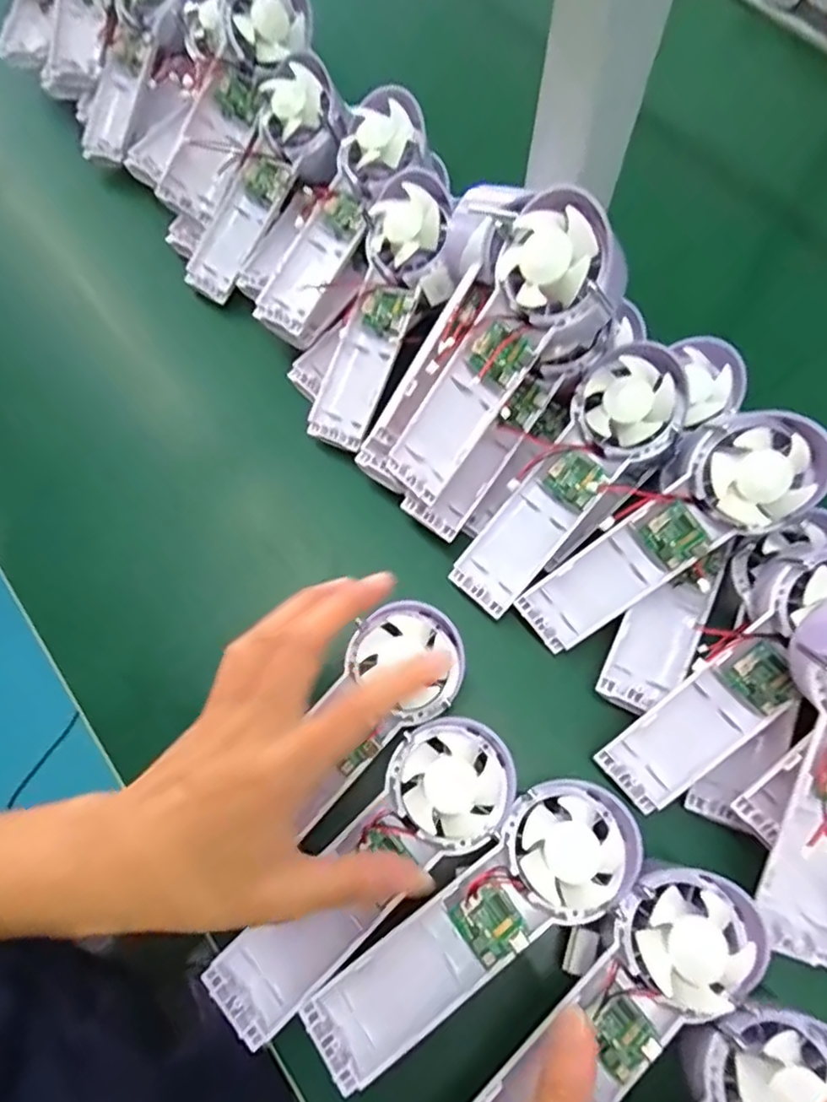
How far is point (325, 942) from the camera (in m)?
0.29
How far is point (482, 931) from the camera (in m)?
0.28
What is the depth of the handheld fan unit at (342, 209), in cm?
43.5
